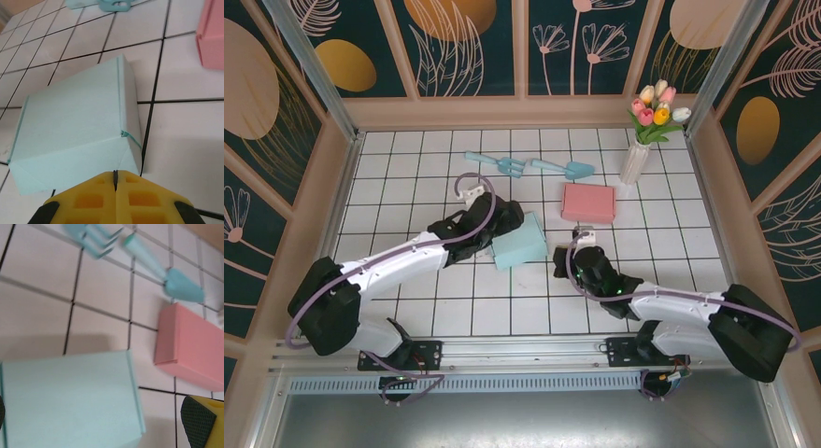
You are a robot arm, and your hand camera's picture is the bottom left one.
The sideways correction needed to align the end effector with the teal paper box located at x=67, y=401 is 24 millimeters to the left.
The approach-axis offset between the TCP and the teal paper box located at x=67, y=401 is 66 millimeters.
